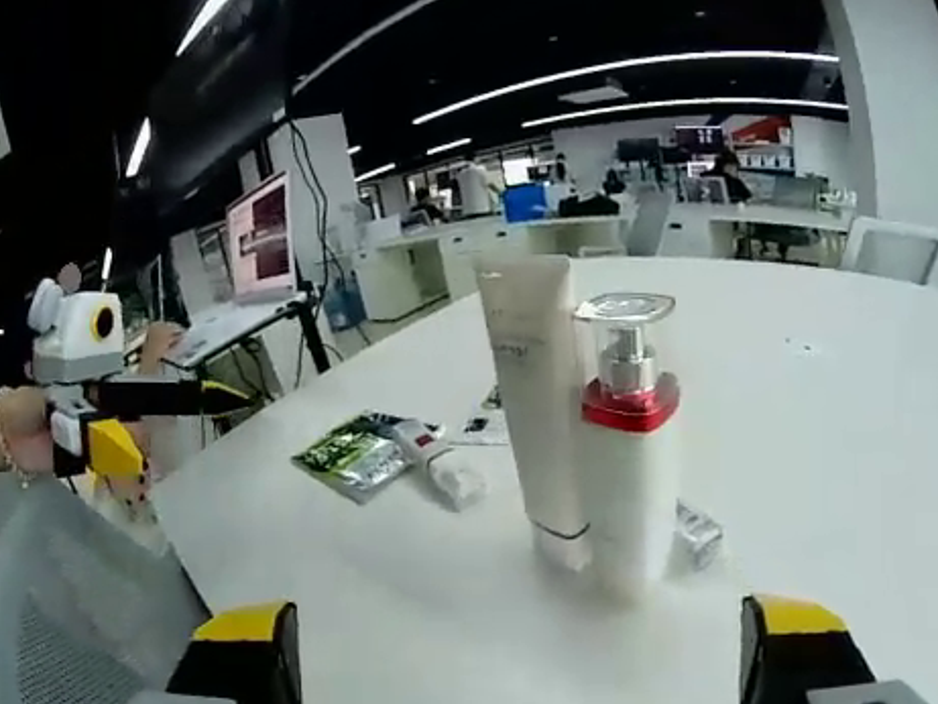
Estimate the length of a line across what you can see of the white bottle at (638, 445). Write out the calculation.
True size ≈ 4.5 cm
Endpoints: (578, 447), (676, 445)
Size in pixels = √((676 − 578)² + (447 − 445)²) = 98 px
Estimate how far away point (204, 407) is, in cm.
28.8
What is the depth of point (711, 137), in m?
3.899
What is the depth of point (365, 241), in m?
3.543
